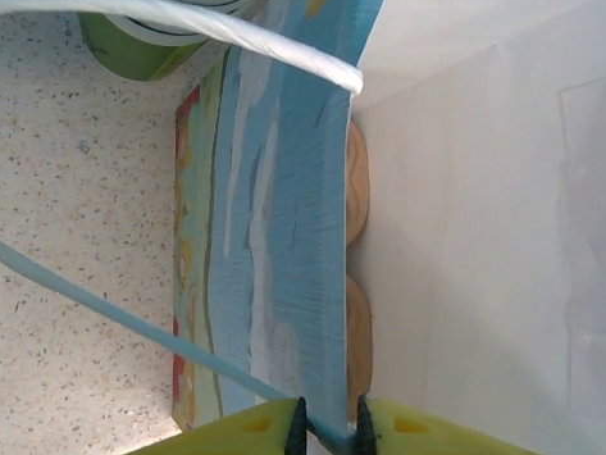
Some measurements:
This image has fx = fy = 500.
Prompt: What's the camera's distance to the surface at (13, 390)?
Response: Looks like 29.4 centimeters.

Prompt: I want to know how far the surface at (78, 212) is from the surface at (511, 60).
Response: Straight line: 26.0 centimeters.

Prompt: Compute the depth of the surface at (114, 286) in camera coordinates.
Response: Roughly 32.2 centimeters.

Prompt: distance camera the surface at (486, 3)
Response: I'd say 18.8 centimeters.

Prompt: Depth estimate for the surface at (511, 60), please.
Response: Somewhere near 22.3 centimeters.

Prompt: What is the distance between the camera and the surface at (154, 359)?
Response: 33.0 centimeters, roughly.

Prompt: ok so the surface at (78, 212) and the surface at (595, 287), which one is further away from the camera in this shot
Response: That would be the surface at (78, 212).

